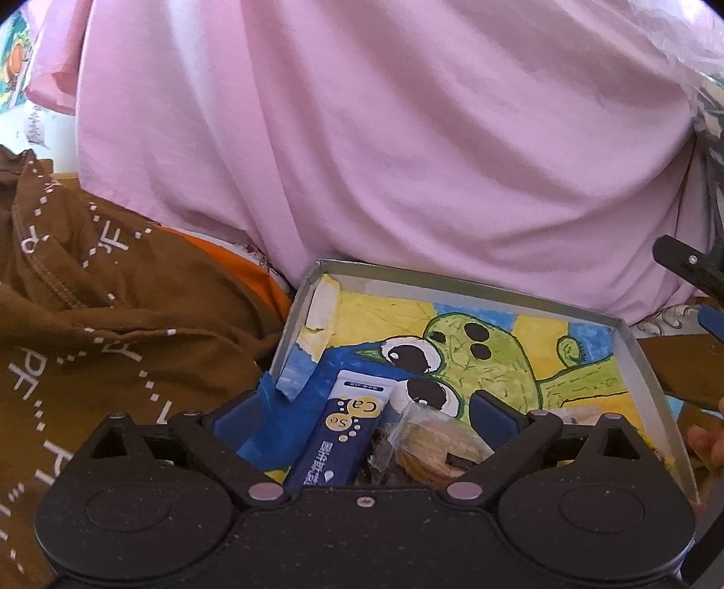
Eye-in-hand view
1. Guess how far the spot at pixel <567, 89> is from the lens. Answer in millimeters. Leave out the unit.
261
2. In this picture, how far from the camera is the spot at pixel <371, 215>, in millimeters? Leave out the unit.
287
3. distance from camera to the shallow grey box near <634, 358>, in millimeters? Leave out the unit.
280
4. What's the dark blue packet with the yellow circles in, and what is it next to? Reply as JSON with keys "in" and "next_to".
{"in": "shallow box with a painted inside", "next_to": "clear plastic wrapper with something brown in it"}
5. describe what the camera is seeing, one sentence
A black two-fingered gripper is in front of a shallow box with a green cartoon creature painted inside, holding a dark blue packet and a clear-wrapped brown item, with brown patterned fabric to the left and a pink cloth draped behind.
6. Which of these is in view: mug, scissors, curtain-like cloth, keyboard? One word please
cloth
